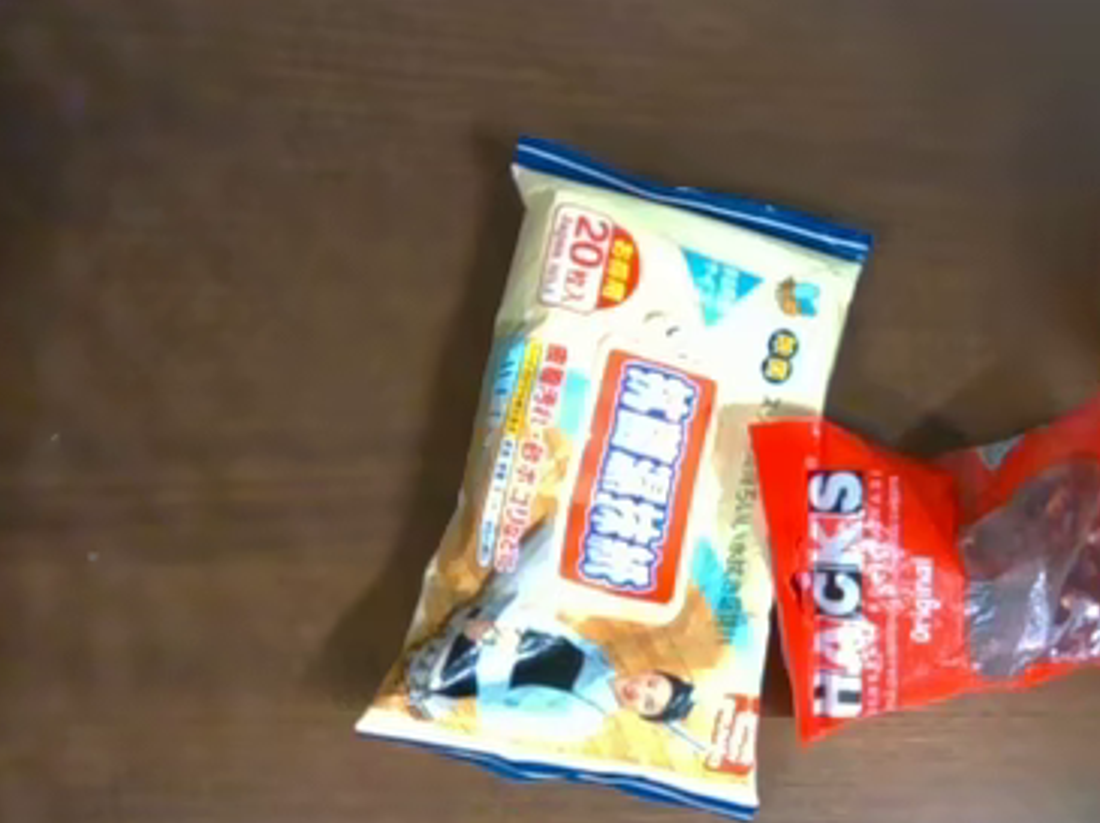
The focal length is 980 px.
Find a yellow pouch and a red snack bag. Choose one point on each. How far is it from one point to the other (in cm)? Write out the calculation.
Yellow pouch: pixel (616, 489), depth ≈ 33.6 cm
Red snack bag: pixel (965, 583), depth ≈ 34.3 cm
Offset in the image plane ≈ 12.6 cm
Depth offset = 34.3 - 33.6 = 0.7 cm
Total distance = sqrt(offset in the image plane^2 + depth offset^2) = sqrt(12.6^2 + 0.7^2) = 12.6 cm
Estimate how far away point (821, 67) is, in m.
0.408
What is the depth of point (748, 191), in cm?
39.5
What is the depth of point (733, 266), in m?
0.358
